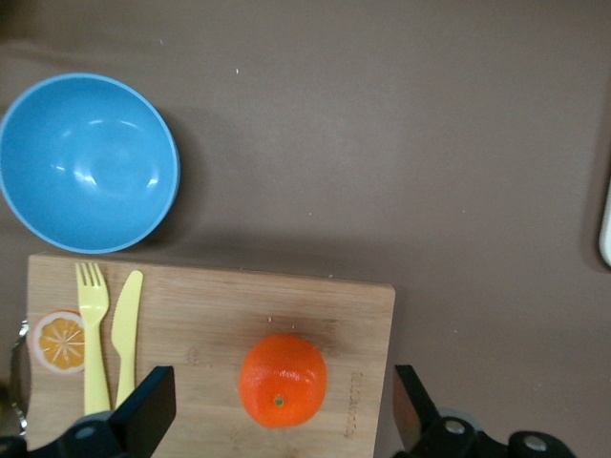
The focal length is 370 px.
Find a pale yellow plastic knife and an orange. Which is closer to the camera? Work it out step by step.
Pale yellow plastic knife: at (128, 304), depth ≈ 33.0 cm
Orange: at (283, 376), depth ≈ 28.8 cm
Comparison: 28.8 < 33.0
Answer: orange
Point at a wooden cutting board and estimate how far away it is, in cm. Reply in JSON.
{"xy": [202, 315], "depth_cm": 33.6}
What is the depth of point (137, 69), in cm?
32.2
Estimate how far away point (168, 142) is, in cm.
29.3
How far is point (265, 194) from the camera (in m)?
0.34
